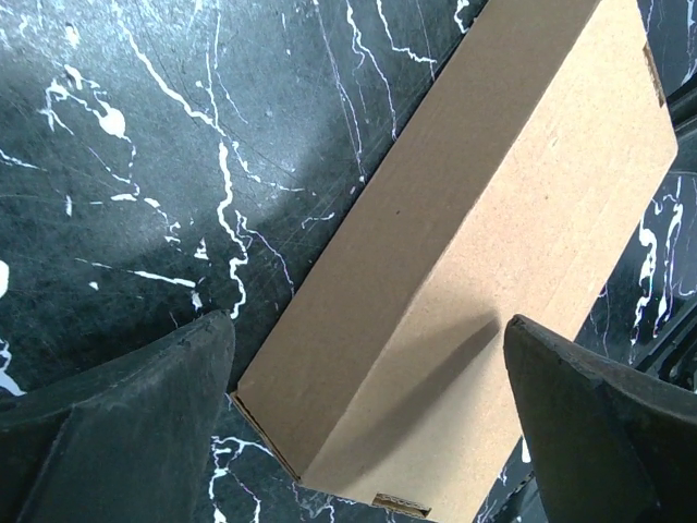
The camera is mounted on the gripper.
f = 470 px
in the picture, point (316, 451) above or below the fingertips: below
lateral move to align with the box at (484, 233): 34 mm right
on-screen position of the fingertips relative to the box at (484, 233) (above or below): below
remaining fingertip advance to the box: 13 mm
